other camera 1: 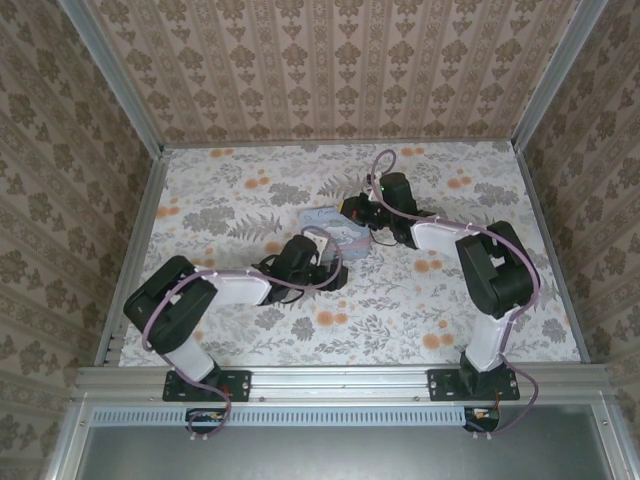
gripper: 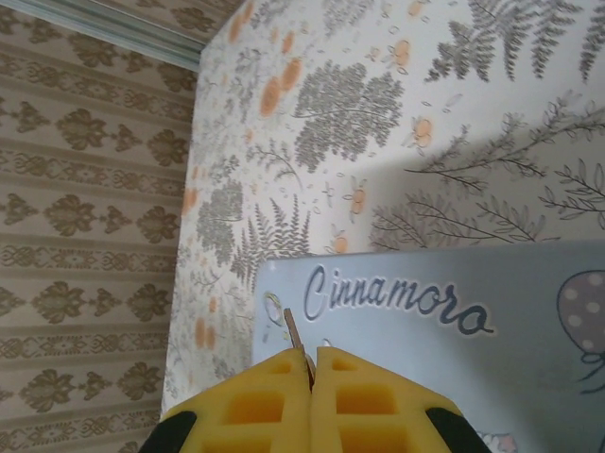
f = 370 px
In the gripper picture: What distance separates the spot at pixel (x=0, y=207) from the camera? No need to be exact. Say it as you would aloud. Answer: Fifty-five centimetres.
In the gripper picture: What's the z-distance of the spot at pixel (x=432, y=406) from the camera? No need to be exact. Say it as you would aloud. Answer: Six centimetres.
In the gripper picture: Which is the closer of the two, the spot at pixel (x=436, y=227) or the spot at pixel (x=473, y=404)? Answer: The spot at pixel (x=473, y=404).
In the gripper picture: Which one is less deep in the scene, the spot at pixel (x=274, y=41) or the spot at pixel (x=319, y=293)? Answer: The spot at pixel (x=319, y=293).
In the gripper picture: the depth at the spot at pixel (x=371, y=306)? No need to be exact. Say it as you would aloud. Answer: Twelve centimetres.
